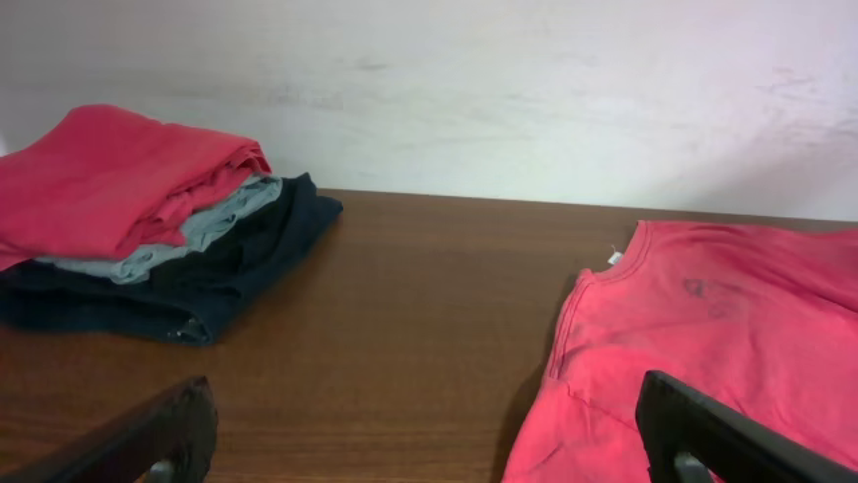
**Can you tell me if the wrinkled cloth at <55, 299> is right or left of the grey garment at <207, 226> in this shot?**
left

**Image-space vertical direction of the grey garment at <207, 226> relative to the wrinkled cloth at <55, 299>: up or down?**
up

